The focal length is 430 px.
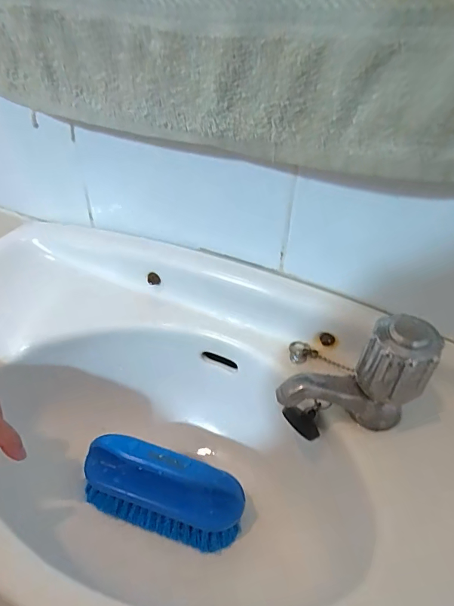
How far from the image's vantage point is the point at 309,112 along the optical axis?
0.260 metres

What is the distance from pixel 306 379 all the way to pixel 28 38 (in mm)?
294

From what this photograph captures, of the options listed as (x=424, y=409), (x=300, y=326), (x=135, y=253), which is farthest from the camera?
(x=135, y=253)

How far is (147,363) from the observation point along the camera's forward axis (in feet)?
1.358

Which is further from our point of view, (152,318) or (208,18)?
(152,318)

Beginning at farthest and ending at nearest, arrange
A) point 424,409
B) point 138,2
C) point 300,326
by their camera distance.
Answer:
point 300,326, point 424,409, point 138,2

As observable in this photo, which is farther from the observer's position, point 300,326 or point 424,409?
point 300,326

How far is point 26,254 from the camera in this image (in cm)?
44.3

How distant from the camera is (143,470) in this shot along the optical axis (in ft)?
1.112

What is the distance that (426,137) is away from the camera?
0.774 feet

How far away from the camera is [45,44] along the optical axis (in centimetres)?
31.1

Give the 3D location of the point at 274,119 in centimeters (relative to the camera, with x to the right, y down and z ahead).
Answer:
(2.7, -10.3, 26.9)

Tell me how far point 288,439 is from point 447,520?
14.9 cm

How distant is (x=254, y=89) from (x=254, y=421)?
10.68 inches

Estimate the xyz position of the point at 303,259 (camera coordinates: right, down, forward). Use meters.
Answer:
(0.065, -0.034, 0.371)

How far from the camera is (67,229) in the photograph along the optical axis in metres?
0.459

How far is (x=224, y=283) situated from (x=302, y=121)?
164mm

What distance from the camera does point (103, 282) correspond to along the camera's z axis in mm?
432

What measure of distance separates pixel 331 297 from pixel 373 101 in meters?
0.161

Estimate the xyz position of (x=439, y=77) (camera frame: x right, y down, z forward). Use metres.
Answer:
(0.101, -0.104, 0.223)

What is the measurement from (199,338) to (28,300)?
17.5 centimetres

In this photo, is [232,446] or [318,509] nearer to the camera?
[318,509]

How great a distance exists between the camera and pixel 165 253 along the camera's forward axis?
41.2 cm
